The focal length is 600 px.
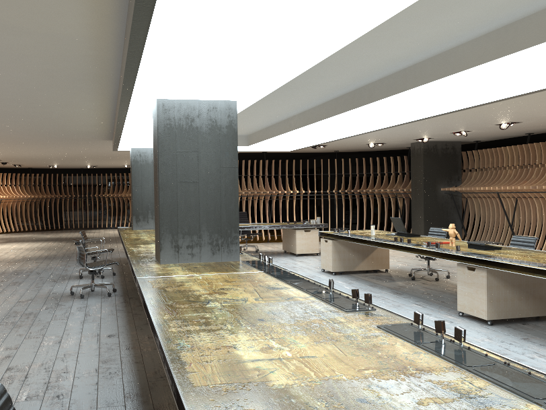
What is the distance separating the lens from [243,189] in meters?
18.1

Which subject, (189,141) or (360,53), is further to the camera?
(189,141)

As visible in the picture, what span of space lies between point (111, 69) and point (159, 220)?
5.44 feet

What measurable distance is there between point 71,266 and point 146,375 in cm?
841

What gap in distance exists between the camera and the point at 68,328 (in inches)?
264

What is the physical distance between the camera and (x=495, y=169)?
14962mm

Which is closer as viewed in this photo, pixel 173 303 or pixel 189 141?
pixel 173 303

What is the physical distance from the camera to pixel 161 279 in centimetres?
531

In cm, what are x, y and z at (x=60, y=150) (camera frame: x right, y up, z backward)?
(-589, 151, -1631)

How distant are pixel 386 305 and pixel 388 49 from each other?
12.1 feet

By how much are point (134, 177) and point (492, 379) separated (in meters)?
11.3

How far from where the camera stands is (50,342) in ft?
19.9

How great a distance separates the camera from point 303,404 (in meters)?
2.12

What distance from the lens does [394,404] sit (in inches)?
83.5

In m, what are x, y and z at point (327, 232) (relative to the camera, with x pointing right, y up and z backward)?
(1.00, -0.51, -11.11)

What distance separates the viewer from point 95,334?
20.9ft

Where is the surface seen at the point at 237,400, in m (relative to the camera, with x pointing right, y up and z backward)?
(-0.13, -0.71, -2.16)

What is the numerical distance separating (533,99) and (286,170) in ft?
33.5

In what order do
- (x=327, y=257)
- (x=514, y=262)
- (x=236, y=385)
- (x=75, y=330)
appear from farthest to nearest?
1. (x=327, y=257)
2. (x=75, y=330)
3. (x=514, y=262)
4. (x=236, y=385)

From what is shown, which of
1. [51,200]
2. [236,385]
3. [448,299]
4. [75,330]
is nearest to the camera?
[236,385]

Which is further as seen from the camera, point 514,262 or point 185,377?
point 514,262

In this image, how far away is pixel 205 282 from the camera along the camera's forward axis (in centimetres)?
508

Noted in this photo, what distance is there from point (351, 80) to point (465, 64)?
1.82m
